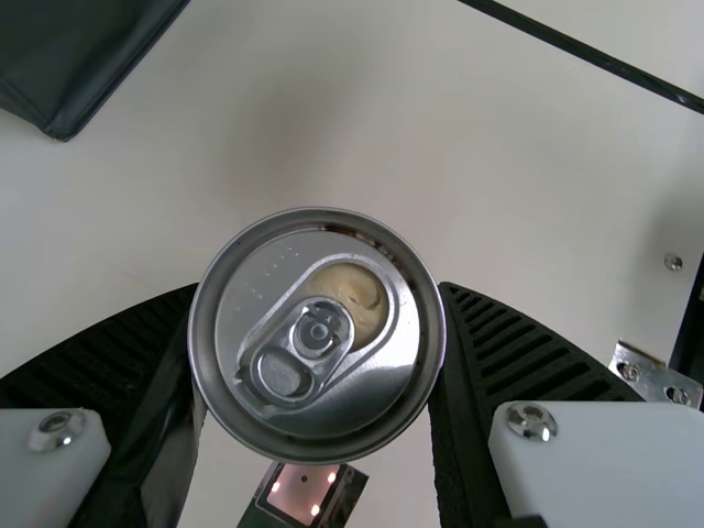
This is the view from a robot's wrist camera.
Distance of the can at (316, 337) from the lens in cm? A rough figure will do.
around 10cm
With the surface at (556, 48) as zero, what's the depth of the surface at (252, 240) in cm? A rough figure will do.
around -27cm
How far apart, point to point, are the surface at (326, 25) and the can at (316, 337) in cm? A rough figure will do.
around 34cm
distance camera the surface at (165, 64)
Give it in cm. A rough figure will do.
around 34cm
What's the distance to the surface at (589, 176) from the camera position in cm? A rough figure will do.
around 34cm
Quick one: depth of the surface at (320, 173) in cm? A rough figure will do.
around 33cm
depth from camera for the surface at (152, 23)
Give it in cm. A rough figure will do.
around 34cm
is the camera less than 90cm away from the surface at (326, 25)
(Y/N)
Y
